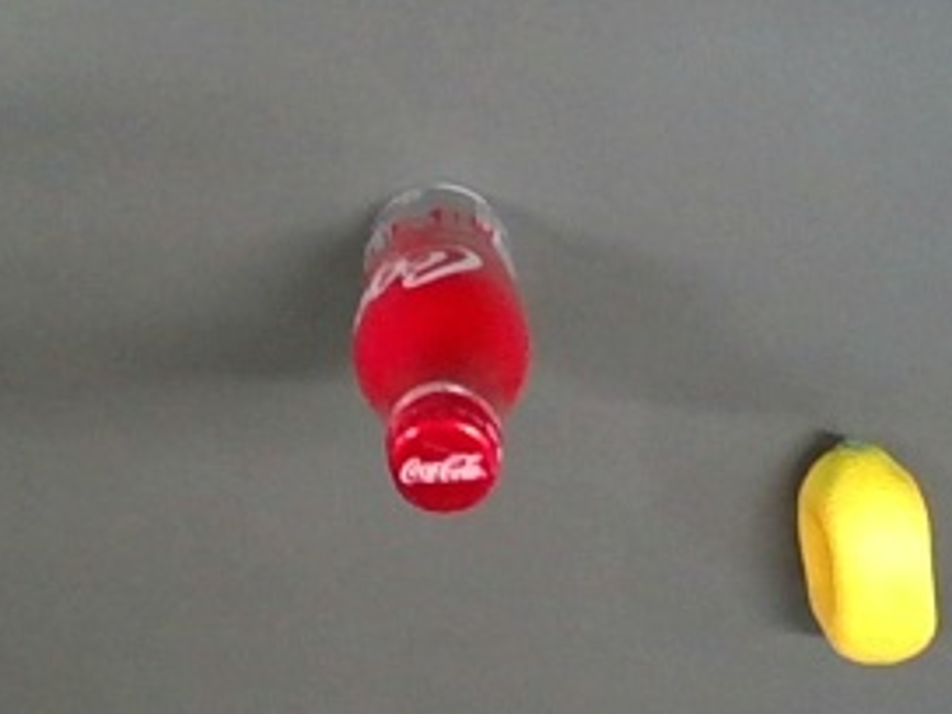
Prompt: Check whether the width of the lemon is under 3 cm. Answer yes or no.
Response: no

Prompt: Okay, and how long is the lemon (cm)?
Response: 8.1 cm

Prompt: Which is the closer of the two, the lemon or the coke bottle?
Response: the coke bottle

